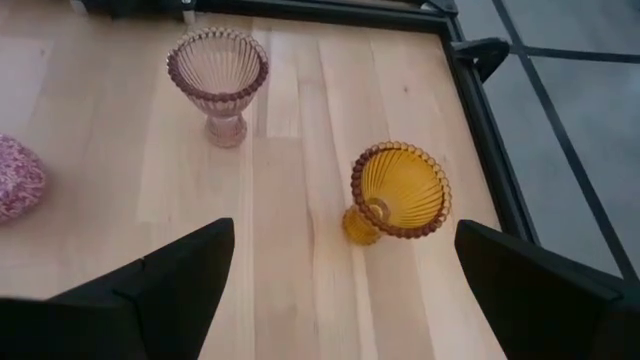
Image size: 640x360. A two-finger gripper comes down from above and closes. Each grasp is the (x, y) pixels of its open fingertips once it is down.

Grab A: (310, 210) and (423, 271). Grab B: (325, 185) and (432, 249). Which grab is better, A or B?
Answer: B

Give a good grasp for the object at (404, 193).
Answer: [[344, 159], [429, 246]]

